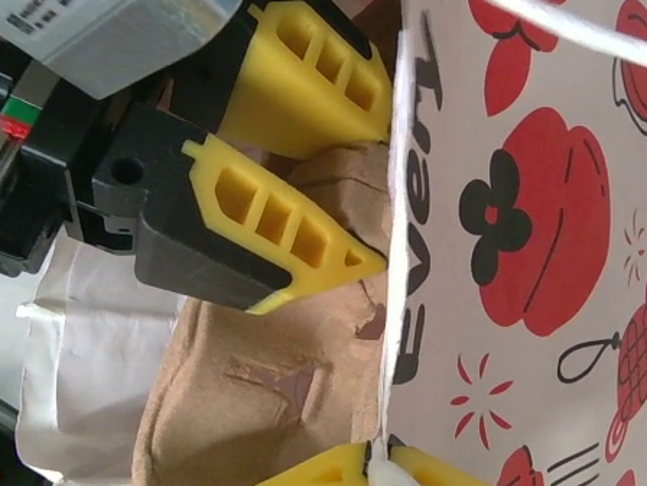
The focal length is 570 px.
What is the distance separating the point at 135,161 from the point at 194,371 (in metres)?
0.07

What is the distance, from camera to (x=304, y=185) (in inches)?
6.42

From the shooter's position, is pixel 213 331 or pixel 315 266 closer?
pixel 315 266

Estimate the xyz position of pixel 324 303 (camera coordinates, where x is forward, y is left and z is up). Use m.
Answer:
(0.175, 0.000, -0.019)

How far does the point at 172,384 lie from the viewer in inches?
6.59

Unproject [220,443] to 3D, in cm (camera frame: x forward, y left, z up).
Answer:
(17.1, 3.1, -6.0)

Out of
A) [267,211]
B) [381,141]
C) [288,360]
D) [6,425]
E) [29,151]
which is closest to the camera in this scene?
[29,151]

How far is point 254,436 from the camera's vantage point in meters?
0.17

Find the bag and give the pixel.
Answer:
[561, 216]

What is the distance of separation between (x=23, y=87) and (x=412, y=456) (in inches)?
3.89

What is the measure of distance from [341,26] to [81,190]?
0.08 m

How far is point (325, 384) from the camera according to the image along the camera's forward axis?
7.19 inches

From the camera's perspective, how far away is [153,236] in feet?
0.40

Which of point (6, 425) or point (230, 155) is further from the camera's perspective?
point (6, 425)

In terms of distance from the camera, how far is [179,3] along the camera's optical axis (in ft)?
0.24

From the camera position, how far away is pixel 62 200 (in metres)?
0.13

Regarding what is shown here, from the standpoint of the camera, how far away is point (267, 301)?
0.14m

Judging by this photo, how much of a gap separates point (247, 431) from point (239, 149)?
85mm
